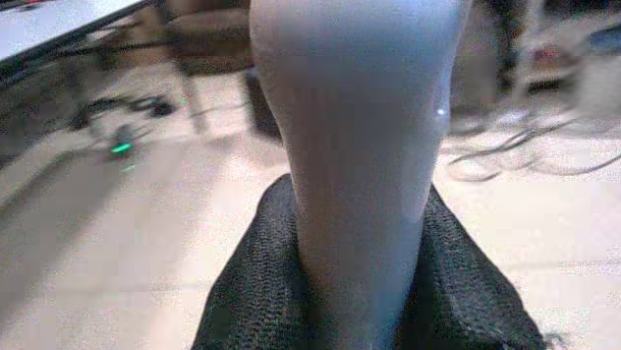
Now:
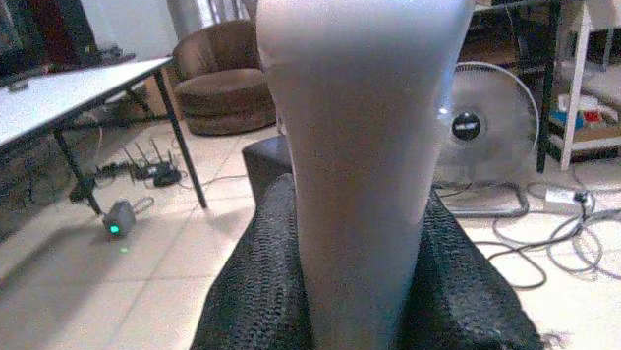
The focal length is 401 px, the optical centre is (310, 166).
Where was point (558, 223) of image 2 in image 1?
[511, 135]
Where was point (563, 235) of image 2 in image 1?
[513, 144]
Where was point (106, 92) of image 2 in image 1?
[126, 9]
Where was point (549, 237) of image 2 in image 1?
[503, 145]
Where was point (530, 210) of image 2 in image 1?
[489, 127]
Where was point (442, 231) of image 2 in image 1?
on the gripper
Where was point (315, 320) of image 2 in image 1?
on the gripper
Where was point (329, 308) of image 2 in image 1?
on the gripper
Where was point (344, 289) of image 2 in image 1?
on the gripper
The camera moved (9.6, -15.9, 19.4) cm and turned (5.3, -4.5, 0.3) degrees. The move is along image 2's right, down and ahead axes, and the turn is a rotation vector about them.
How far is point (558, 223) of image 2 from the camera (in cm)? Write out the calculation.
Same point in image 1: (511, 135)
Lens distortion: small
Without the rotation = (511, 135) rotated by (-5.3, 4.5, -0.3) degrees = (551, 170)
Disparity in y = 170 - 223 = -53 px
Pixels from centre = 170 - 166 = 4 px
Depth = (focal length * move down - pixels from centre * move ahead) / disparity = (401 * (-15.9) - 4 * 19.4) / (-53) = (-6375.9 - 77.6) / (-53) = -6453.5 / (-53) = 121.8 cm
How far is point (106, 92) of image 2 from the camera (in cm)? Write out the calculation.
Same point in image 1: (126, 9)
Lens distortion: small
Without the rotation = (126, 9) rotated by (-5.3, 4.5, -0.3) degrees = (167, 55)
Disparity in x = 167 - 106 = 61 px
Pixels from centre = 167 - 310 = -143 px
Depth = (focal length * move right - pixels from centre * move ahead) / disparity = (401 * 9.6 - (-143) * 19.4) / 61 = (3849.6 - (-2774.2)) / 61 = 6623.8 / 61 = 108.6 cm
